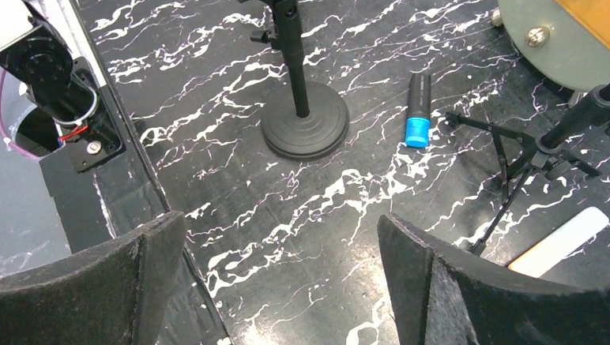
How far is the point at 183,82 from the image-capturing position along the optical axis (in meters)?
0.49

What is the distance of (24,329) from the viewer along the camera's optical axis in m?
0.06

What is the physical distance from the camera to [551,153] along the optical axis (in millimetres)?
303

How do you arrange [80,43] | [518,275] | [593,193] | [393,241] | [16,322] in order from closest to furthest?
[16,322] → [518,275] → [393,241] → [593,193] → [80,43]

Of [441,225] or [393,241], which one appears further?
[441,225]

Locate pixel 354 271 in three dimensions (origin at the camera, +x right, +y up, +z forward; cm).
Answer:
(5.2, -10.6, 36.3)

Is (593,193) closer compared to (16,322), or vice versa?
(16,322)

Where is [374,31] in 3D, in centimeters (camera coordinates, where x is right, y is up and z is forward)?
(9.9, 20.3, 49.5)

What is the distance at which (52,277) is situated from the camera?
7.6 centimetres

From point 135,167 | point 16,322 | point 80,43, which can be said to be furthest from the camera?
point 80,43

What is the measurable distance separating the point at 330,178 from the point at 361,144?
2.32 inches

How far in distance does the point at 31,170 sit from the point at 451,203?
54.0 cm

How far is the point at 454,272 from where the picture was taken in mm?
80

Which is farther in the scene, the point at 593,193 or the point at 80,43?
the point at 80,43

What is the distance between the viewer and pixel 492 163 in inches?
15.68

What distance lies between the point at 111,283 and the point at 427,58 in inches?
18.59

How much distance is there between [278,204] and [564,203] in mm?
314

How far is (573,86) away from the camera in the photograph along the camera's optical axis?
38.5cm

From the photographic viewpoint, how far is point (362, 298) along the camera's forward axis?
1.153 feet

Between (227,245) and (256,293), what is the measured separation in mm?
63

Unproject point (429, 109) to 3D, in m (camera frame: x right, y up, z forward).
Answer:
(0.151, 0.077, 0.421)

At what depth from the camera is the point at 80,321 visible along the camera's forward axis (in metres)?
0.08

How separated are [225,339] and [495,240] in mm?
302
